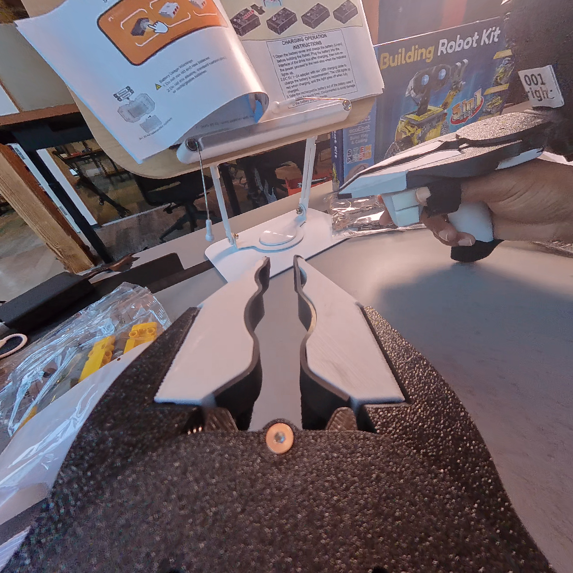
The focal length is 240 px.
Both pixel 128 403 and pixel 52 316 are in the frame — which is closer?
pixel 128 403

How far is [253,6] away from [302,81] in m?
0.081

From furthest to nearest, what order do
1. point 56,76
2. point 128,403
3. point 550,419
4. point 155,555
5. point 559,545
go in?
point 56,76
point 550,419
point 559,545
point 128,403
point 155,555

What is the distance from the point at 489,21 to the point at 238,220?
0.514 metres

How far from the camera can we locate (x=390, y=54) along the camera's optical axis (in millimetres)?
375

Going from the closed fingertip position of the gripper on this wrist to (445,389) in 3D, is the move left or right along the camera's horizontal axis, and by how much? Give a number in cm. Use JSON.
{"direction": "right", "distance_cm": 4.4}

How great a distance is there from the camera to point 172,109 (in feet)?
0.623

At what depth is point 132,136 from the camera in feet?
0.650

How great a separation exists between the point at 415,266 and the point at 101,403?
1.011 ft

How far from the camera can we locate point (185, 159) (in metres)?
0.240

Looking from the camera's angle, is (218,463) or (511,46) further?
(511,46)

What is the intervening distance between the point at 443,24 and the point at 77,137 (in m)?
1.537

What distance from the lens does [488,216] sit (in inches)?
8.97

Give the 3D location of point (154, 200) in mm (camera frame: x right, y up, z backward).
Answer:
(-1109, 720, -2024)

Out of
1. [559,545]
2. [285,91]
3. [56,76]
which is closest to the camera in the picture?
[559,545]

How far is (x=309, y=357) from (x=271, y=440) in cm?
2.8

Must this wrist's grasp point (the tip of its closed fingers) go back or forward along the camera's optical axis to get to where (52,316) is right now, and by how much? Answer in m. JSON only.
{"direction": "forward", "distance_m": 0.187}

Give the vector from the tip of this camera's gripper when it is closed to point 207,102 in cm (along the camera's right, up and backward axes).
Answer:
(-6.1, 12.8, -3.4)

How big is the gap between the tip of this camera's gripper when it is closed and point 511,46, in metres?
0.233

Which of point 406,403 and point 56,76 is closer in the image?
point 406,403

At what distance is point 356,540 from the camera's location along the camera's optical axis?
0.039 m

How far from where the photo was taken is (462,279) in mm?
258

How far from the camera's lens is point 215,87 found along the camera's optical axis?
185 mm

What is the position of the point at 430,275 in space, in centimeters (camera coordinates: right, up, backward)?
(16.2, 1.2, -27.1)

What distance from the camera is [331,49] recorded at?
0.282 m

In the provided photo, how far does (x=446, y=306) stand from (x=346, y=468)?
0.234 m

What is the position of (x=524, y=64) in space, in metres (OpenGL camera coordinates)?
(0.175, 0.163, -0.177)
